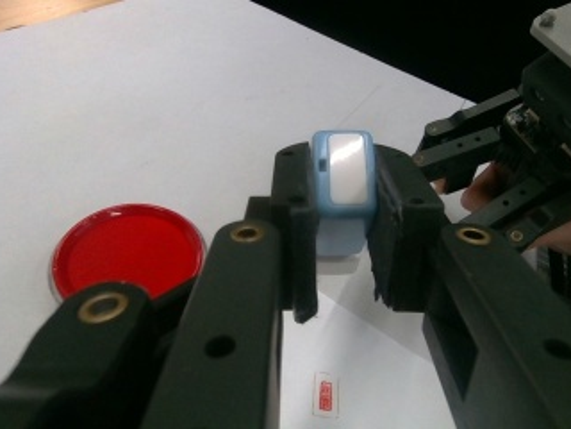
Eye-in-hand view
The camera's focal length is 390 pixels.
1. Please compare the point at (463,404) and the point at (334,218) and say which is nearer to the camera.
the point at (463,404)
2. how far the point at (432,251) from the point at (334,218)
27 mm
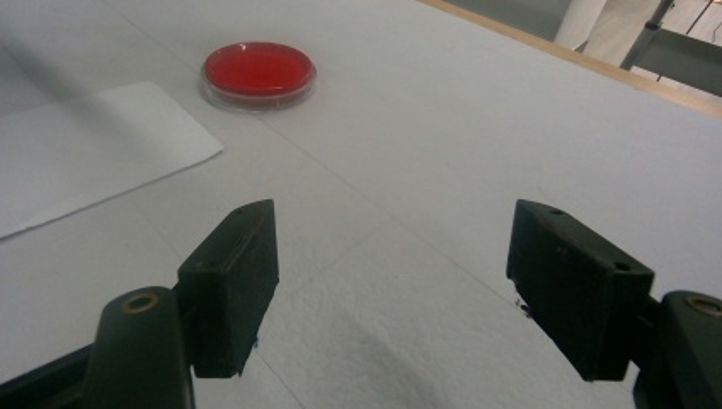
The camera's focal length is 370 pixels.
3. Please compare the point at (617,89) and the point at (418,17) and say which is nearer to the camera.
the point at (617,89)
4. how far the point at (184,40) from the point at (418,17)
242 mm
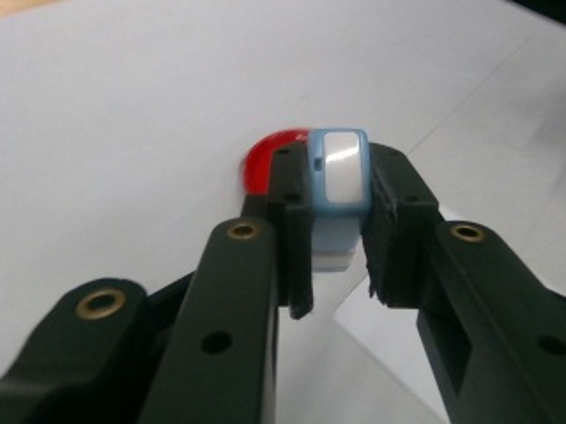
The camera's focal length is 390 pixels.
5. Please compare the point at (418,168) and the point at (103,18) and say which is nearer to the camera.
the point at (418,168)
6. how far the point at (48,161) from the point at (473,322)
235 mm
